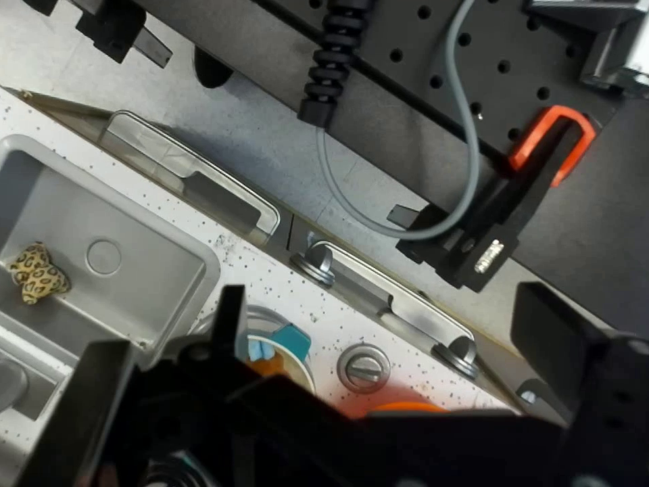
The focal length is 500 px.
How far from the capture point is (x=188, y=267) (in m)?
0.561

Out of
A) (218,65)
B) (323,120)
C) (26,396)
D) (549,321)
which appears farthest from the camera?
(218,65)

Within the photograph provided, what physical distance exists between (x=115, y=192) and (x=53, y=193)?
0.124m

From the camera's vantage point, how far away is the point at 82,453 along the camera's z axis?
7.5 centimetres

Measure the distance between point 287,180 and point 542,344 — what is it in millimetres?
936

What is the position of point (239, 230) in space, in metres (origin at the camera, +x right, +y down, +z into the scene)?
(-0.090, -0.013, 0.522)

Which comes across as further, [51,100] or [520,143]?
[51,100]

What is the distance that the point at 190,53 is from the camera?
3.278 ft

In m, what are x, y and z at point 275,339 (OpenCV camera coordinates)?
(-0.043, 0.083, 0.426)

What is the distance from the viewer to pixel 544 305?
0.457ft

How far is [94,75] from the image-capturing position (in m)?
1.003

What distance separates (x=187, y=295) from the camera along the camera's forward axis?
561mm

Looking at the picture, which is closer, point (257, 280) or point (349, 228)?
point (257, 280)

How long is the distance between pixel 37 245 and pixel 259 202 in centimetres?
25.9

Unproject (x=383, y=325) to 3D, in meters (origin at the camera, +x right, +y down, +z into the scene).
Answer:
(0.060, 0.085, 0.515)

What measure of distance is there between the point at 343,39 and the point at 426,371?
14.58 inches

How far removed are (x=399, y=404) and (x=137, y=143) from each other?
426 mm

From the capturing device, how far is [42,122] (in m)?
0.466

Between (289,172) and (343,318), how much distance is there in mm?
596

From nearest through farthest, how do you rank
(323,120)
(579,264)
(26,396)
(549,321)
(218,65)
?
(549,321) < (323,120) < (579,264) < (26,396) < (218,65)

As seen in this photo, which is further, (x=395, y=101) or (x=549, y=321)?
(x=395, y=101)

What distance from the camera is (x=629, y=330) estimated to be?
296 mm

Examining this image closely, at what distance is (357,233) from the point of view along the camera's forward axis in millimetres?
1072
